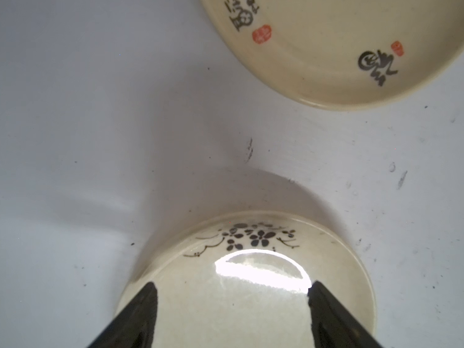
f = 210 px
(1) So how far away from us is the calligraphy plate at pixel (236, 272) in this picture in millimetres? A rough figure will do. Say it as you would aloud.
Solution: one hundred twenty-eight millimetres
(2) am I lined up on the calligraphy plate at pixel (236, 272) to within 10 millimetres
Write 1 for yes and 0 for no.
Solution: 0
